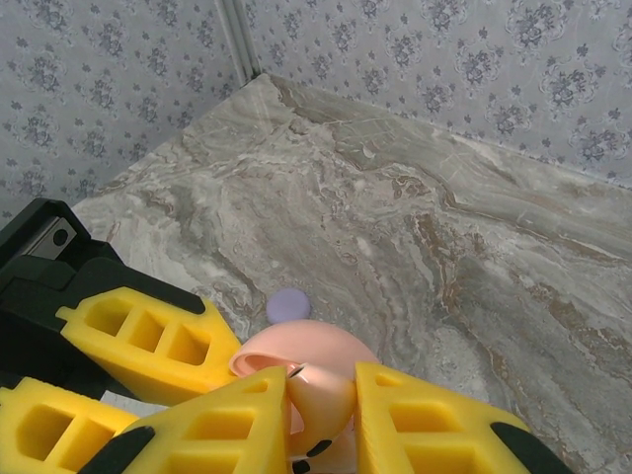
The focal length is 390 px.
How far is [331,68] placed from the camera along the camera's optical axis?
0.703 m

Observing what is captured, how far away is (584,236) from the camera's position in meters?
0.451

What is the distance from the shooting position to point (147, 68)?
68.6 cm

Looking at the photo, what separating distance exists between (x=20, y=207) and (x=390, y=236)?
59.3 cm

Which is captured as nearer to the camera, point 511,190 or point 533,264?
point 533,264

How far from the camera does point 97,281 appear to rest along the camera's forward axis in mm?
116

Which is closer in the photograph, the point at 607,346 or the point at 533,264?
the point at 607,346

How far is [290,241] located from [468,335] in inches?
9.51

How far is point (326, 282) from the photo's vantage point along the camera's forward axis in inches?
18.18

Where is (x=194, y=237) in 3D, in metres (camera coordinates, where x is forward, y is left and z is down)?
(0.538, 0.172, 0.000)

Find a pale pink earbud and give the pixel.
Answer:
(331, 379)

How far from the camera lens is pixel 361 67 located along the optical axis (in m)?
0.655

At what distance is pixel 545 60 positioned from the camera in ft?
1.533

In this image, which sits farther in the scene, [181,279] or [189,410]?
[181,279]

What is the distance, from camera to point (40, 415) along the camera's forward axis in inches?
3.74

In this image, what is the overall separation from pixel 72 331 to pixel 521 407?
0.374 m

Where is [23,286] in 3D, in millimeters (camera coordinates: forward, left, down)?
(110, 85, 14)

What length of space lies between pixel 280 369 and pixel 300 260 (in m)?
0.401
